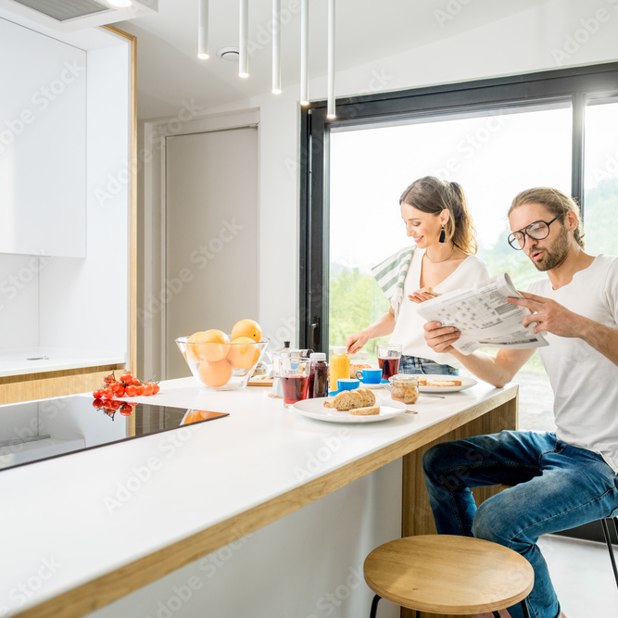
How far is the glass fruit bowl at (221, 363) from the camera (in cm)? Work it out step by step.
Endpoints: (175, 342), (267, 343)
True size ≈ 25.1 cm
Apparent size = √((267 − 175)² + (343 − 342)²) = 92 px
Focal length ≈ 600 px
Distance from the camera = focal length × true size ÷ apparent size = 600 × 25.1 ÷ 92 = 163.7 cm
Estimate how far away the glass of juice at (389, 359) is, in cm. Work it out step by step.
Endpoints: (387, 344), (387, 379)
True size ≈ 10.4 cm
Apparent size = 379 − 344 = 35 px
Distance from the camera = focal length × true size ÷ apparent size = 600 × 10.4 ÷ 35 = 178.3 cm
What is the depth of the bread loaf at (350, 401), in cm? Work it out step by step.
Endpoints: (332, 404), (362, 397)
True size ≈ 6.8 cm
Apparent size = √((362 − 332)² + (404 − 397)²) = 31 px
Distance from the camera = focal length × true size ÷ apparent size = 600 × 6.8 ÷ 31 = 131.6 cm
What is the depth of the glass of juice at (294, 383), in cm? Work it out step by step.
Endpoints: (292, 356), (288, 407)
True size ≈ 12.4 cm
Apparent size = √((292 − 288)² + (407 − 356)²) = 51 px
Distance from the camera = focal length × true size ÷ apparent size = 600 × 12.4 ÷ 51 = 145.9 cm
